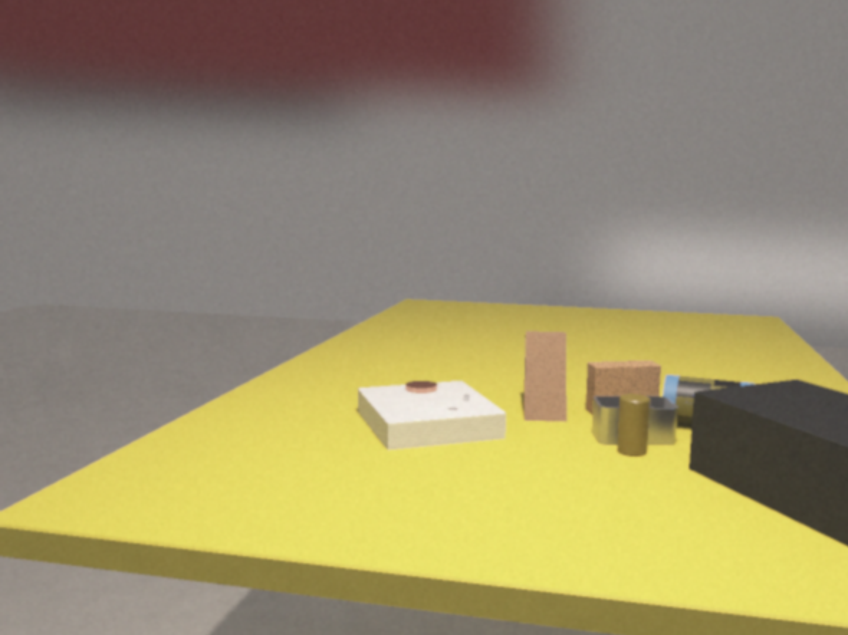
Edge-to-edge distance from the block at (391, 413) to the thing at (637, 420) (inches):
4.9 inches
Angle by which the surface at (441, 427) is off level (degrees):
90°
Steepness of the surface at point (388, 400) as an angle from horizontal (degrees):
0°
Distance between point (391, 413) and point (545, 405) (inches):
7.9 inches
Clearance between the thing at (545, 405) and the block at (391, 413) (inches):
1.9 inches
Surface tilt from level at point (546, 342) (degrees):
52°
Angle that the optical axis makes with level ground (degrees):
10°
